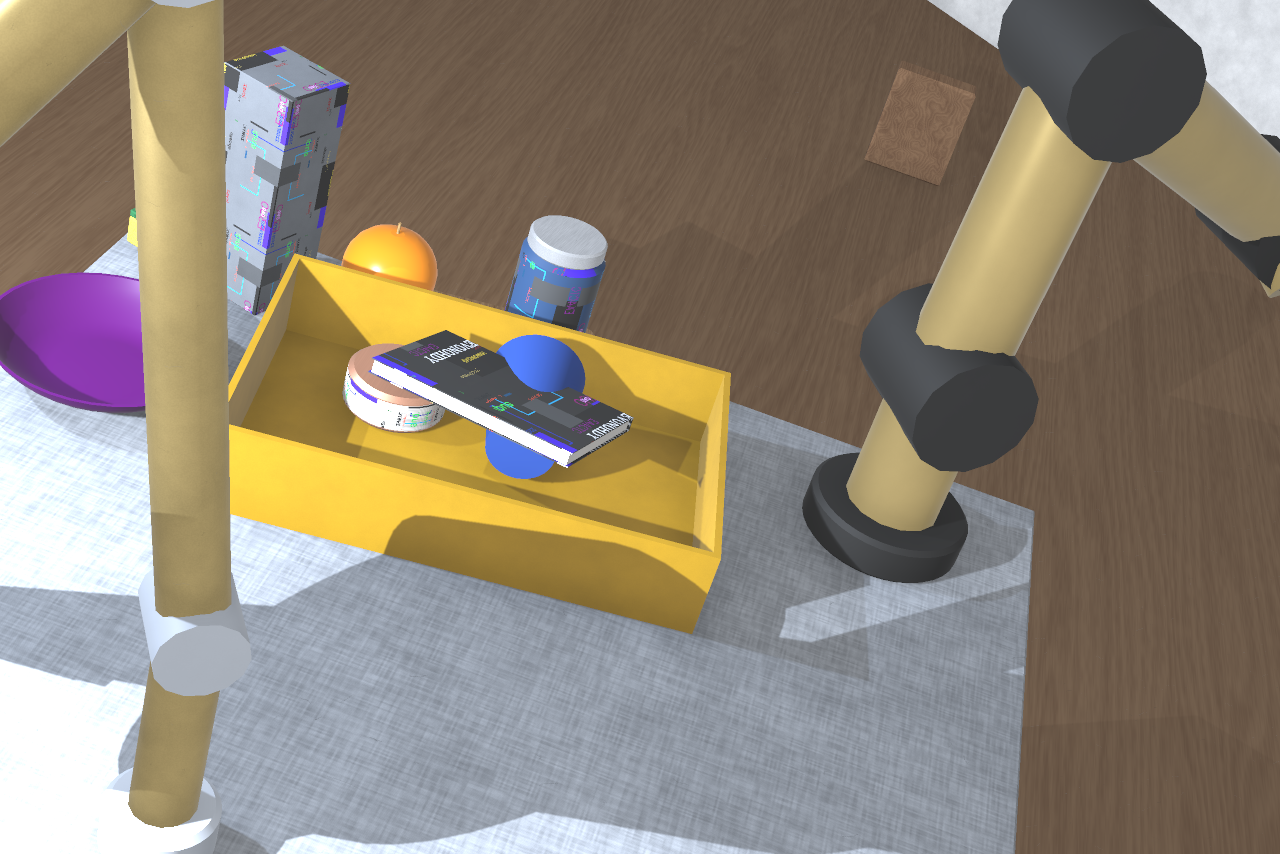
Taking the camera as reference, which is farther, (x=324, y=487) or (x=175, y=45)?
(x=324, y=487)

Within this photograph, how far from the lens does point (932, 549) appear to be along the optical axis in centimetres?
144.8

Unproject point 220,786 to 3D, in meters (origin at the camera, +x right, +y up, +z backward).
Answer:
(-0.259, -0.222, -1.093)

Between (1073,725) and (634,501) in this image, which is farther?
(1073,725)

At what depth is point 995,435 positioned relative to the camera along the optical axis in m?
1.395

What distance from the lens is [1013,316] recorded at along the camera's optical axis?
1346mm

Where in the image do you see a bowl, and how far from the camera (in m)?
(76,340), 1.416 m

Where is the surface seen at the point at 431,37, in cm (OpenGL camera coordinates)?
(-45.1, 84.3, -383.3)

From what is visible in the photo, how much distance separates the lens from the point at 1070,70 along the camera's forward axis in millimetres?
1215

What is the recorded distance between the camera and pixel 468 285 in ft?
9.951

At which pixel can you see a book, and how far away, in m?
(501, 397), 1.368 m

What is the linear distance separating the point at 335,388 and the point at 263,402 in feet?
0.219

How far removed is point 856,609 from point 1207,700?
1.423 meters

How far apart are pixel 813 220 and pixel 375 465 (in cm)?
244.0

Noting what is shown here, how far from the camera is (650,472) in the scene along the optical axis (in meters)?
1.485

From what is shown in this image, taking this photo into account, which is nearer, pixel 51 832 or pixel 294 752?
pixel 51 832

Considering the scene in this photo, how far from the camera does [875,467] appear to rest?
144.4cm

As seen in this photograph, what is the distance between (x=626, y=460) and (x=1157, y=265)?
269.2cm

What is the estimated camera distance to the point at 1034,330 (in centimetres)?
347.6
